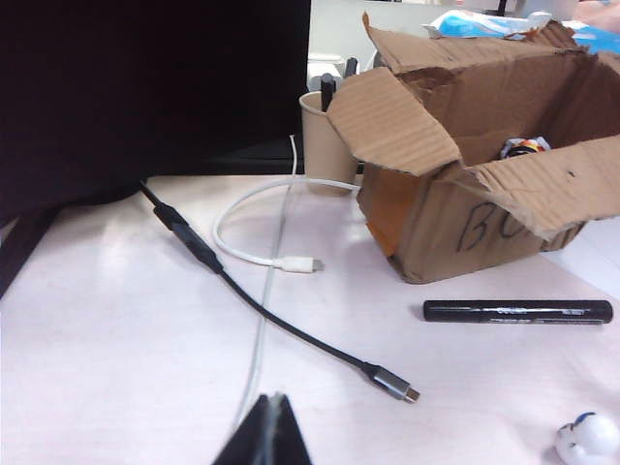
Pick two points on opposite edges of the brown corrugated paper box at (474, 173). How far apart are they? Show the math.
Physical size ≈ 19.0 cm
Edge pixels: (474, 39), (474, 270)
Size in the image = 270 − 39 = 231 px
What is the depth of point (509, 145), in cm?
40.6
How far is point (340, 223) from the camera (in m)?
0.425
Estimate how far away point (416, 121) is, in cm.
27.3
